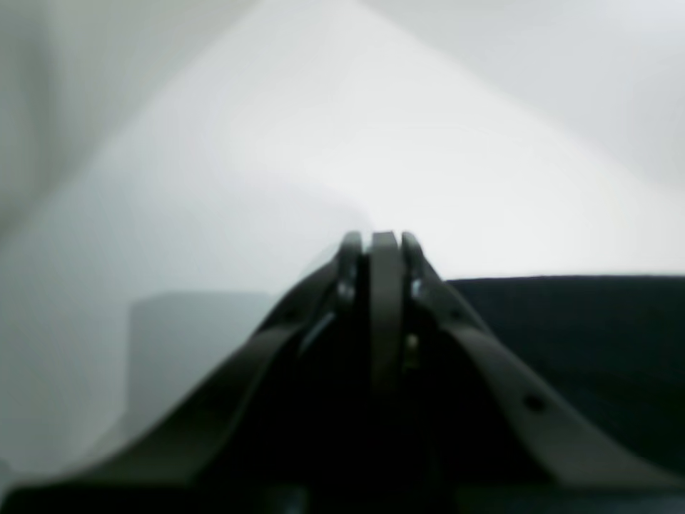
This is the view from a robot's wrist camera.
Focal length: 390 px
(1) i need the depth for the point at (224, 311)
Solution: 5.1 inches
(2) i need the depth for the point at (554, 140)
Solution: 4.7 inches
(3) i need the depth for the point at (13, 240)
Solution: 5.8 inches
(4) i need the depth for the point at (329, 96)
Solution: 5.2 inches
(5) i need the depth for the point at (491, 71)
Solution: 4.9 inches
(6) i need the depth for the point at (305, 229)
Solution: 5.1 inches
